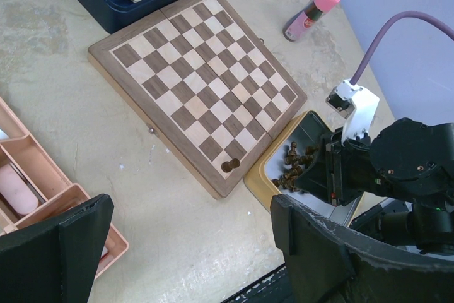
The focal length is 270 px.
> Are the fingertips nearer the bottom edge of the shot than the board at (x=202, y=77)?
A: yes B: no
A: yes
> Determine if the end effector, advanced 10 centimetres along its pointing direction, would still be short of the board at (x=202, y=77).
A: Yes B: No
A: Yes
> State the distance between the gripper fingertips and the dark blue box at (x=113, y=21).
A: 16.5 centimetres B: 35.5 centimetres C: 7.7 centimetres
B: 35.5 centimetres
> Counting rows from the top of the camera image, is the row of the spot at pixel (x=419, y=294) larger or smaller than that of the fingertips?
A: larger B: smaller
A: larger
